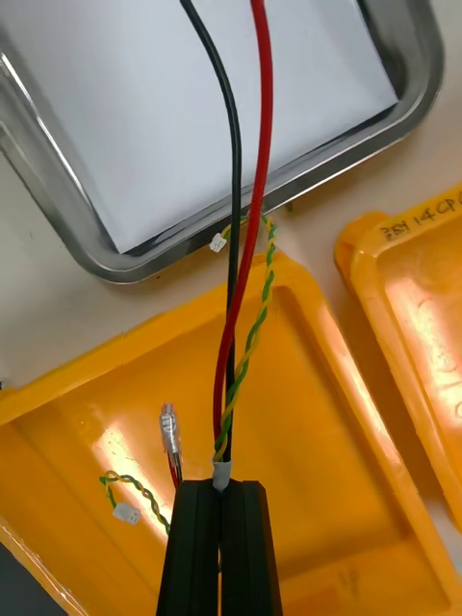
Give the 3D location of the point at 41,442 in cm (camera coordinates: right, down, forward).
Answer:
(-16.6, 12.3, 34.6)

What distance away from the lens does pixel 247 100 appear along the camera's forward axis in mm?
248

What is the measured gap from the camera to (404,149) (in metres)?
0.259

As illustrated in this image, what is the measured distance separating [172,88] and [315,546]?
0.422 meters

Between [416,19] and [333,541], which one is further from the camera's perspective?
[333,541]

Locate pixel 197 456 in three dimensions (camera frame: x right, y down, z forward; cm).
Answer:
(-2.3, 13.4, 34.2)

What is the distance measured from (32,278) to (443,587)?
1.409 feet

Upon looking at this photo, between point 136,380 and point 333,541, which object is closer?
point 136,380

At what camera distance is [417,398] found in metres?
0.243

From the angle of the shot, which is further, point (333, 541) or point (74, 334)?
point (333, 541)

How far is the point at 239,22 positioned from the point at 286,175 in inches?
3.88

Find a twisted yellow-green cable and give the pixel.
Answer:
[270, 256]

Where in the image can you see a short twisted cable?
[146, 492]

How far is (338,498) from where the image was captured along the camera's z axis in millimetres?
354

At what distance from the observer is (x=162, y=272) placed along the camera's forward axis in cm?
29.3

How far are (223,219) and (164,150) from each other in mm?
66

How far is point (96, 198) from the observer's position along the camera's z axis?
273 millimetres

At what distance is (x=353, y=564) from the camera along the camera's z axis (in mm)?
374

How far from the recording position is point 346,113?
9.71 inches

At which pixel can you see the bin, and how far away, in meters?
(319, 423), 0.328 meters
